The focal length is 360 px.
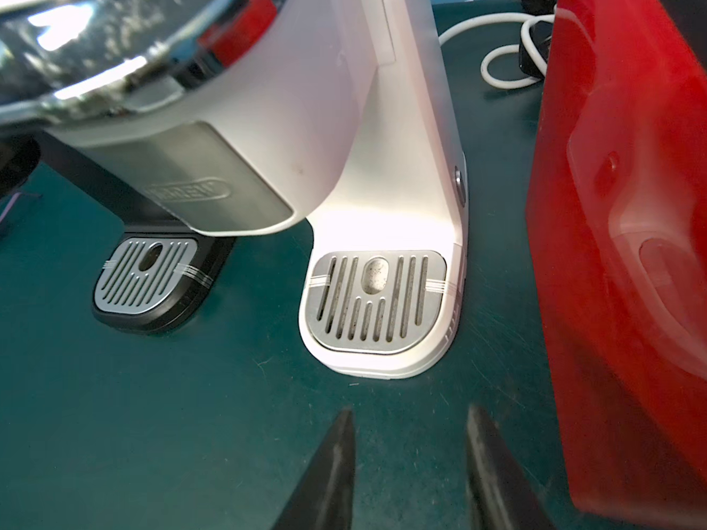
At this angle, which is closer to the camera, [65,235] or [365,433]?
[365,433]

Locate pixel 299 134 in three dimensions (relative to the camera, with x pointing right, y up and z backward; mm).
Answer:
(-16, 39, -115)

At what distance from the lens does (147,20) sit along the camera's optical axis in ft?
0.275

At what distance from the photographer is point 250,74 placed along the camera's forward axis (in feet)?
0.322

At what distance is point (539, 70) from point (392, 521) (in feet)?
1.145

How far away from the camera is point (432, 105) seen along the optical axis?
185mm

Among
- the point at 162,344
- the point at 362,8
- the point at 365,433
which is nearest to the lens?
the point at 362,8

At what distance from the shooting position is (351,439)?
4.03 inches

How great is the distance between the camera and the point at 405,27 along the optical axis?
0.155 m

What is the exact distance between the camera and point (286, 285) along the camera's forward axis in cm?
32.2

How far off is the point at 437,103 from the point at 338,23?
0.089m

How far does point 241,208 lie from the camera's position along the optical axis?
0.409ft

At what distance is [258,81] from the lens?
0.330ft

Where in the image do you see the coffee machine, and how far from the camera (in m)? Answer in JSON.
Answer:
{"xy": [406, 162], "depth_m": 0.214}

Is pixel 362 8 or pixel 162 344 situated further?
pixel 162 344

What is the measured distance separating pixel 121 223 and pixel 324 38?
1.383ft

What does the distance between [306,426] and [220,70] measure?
0.220 m

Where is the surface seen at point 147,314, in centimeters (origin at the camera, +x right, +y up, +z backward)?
(-17.0, -3.8, -33.1)
